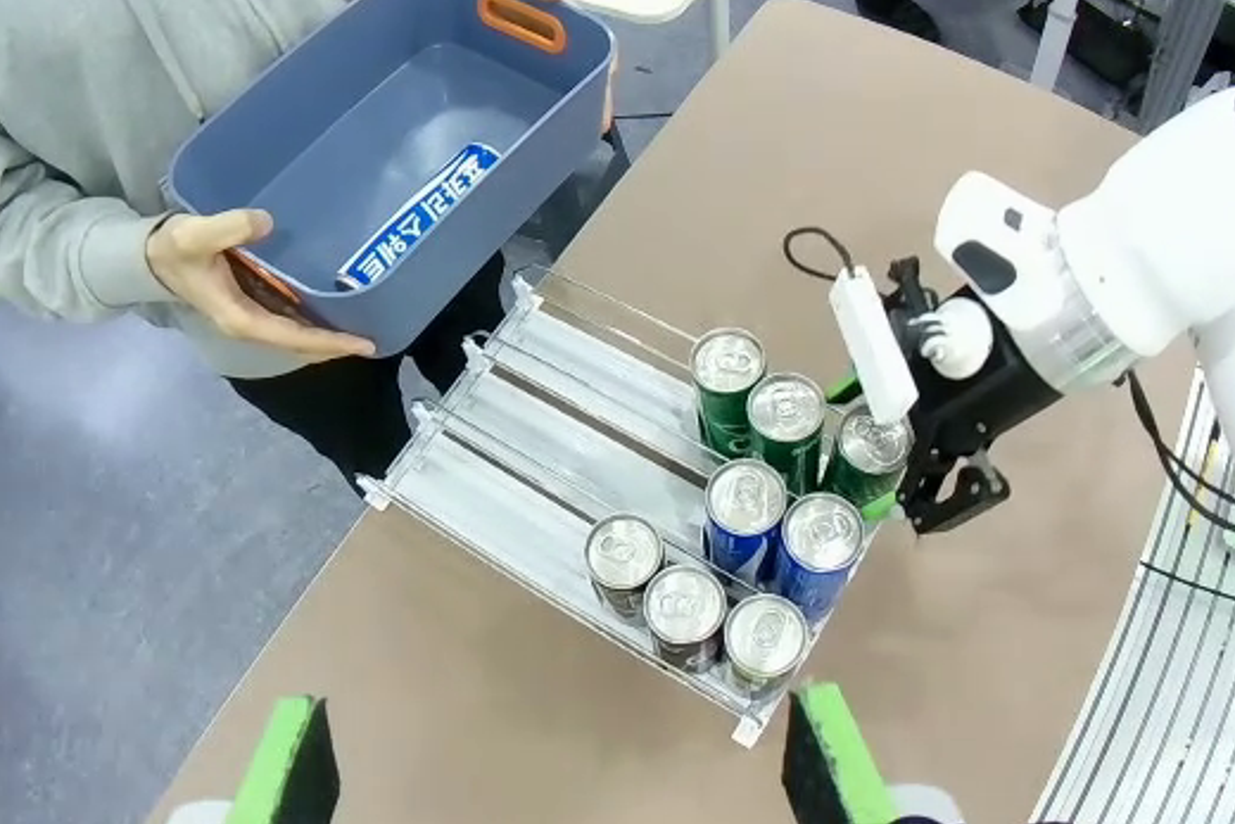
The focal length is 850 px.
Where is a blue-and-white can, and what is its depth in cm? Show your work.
Pixel: (744, 492)
Opposite edges: (707, 512), (776, 528)
Size in pixels = sqrt((776 - 707)^2 + (528 - 512)^2) = 71 px
Real size ≈ 4.5 cm
Distance = focal length * real size / size in pixels = 850 * 4.5 / 71 = 53.9 cm
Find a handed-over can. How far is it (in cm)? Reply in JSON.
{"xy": [820, 535], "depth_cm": 50.9}
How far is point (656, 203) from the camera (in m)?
0.814
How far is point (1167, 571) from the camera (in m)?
0.699
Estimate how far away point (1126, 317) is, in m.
0.330
